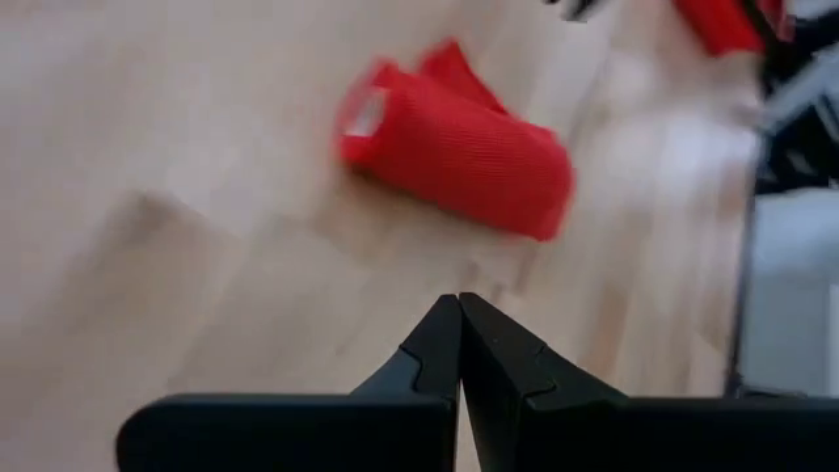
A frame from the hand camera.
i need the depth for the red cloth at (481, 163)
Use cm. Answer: Roughly 19.0 cm
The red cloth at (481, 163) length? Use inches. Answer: Roughly 4.5 in
